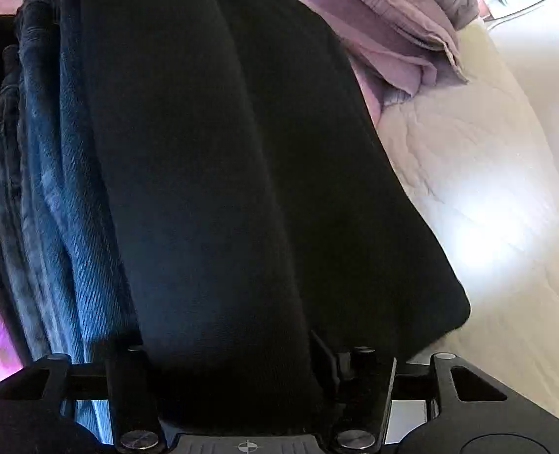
Is the surface at (152, 181) more than 0.037 m from where the picture was taken?
Yes
Quick one: the cream quilt seen at (484, 199) nearer the lens than the surface at (474, 321)?
No
Work out how far the surface at (416, 245) is from the camera's viewpoint. In meters, please. Digits only.
0.229
Tell me: the surface at (198, 306) or the surface at (21, 347), which is nearer the camera?
surface at (198, 306)
Could you estimate how far the surface at (503, 257) is from the camera, in meters? Digits only.
0.276
what is distance of the surface at (199, 51) to the camera
In meters, please. Digits only.
0.087
